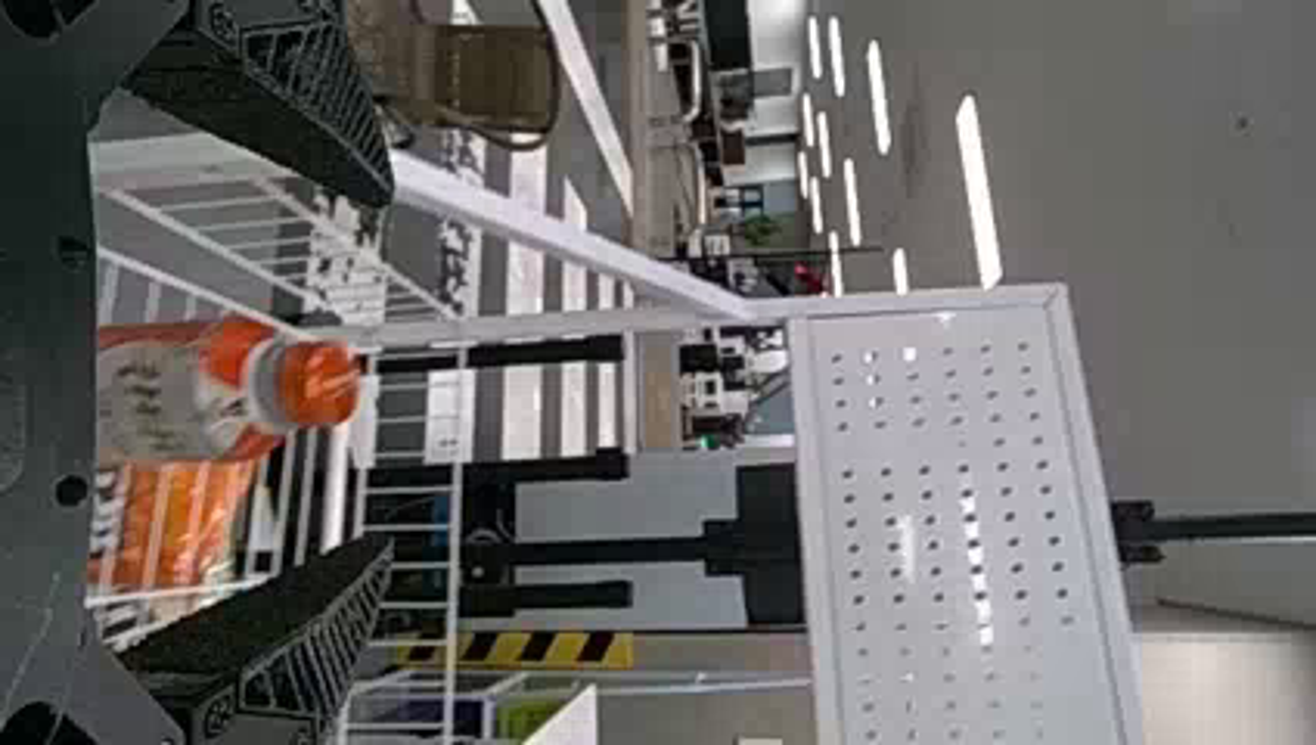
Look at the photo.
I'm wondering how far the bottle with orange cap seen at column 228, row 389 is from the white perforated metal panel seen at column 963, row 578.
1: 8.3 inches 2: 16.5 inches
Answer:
2
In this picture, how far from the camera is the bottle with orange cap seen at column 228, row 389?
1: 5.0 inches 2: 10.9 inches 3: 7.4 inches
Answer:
2
